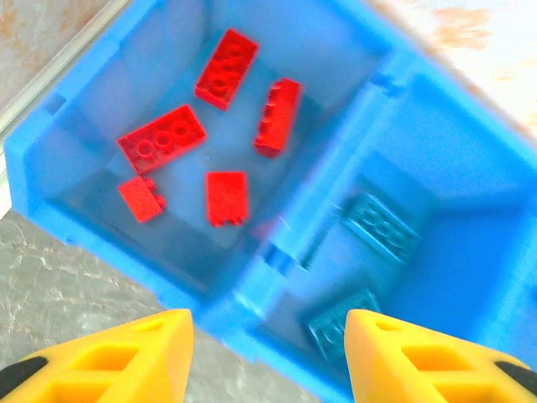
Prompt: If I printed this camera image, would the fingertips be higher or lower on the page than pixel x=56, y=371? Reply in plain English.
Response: The fingertips are higher in the camera image.

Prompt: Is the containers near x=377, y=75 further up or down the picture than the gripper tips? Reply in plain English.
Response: The containers near x=377, y=75 is further up in the picture.

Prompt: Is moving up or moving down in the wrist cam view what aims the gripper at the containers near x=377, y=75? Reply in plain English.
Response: Go up to aim at the containers near x=377, y=75.

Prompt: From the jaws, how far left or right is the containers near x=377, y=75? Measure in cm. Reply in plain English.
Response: For the containers near x=377, y=75: 7.1 centimeters right.

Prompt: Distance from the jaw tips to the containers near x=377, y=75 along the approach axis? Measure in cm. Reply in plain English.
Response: Close to 16.3 centimeters.

